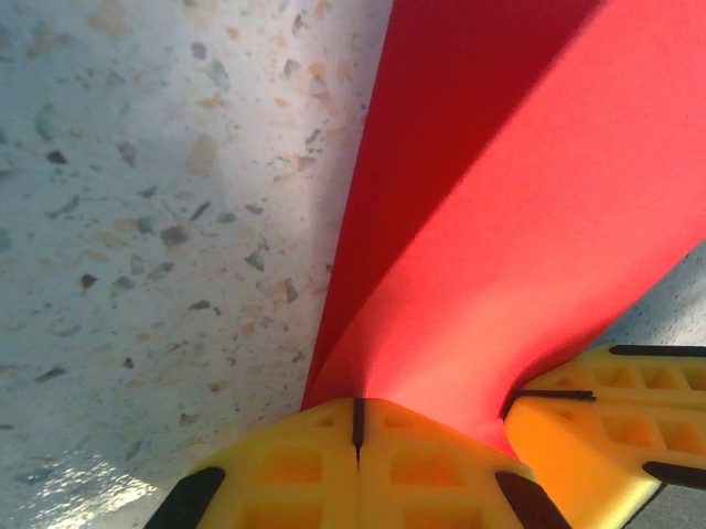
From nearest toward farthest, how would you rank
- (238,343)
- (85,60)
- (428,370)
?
(85,60) → (238,343) → (428,370)

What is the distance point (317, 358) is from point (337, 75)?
5.0 cm

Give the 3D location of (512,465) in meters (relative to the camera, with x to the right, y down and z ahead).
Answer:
(0.024, 0.030, 0.063)

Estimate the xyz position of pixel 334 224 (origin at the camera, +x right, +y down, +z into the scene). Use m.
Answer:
(-0.003, -0.006, 0.070)

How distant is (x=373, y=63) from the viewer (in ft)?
0.204

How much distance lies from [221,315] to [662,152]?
3.72 inches

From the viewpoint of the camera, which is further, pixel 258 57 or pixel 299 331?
pixel 299 331

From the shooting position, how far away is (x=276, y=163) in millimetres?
61

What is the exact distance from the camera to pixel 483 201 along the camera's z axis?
7.7cm

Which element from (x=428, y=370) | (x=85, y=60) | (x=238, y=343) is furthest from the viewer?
(x=428, y=370)

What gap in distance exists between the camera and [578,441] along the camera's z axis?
110mm

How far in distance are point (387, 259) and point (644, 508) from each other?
0.090 metres

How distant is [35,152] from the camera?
0.151ft

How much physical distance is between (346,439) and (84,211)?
51mm

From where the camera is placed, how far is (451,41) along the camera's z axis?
59 millimetres

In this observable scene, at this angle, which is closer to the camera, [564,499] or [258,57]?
[258,57]

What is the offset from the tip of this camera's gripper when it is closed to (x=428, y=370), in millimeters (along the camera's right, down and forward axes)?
(16, -9, 7)

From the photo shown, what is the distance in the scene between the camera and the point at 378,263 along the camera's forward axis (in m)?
0.074

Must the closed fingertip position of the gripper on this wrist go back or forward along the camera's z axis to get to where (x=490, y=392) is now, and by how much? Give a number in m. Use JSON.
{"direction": "forward", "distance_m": 0.029}

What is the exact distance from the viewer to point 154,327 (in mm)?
62

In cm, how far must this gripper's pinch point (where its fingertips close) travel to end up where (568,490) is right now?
6.4

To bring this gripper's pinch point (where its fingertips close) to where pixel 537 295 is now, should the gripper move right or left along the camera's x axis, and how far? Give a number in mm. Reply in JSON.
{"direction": "right", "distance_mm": 44}

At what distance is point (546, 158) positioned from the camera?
7.8 cm

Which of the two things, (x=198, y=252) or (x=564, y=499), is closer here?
(x=198, y=252)

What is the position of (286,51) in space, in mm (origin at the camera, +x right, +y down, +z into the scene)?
(-9, -27, 55)

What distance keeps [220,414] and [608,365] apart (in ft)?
0.388
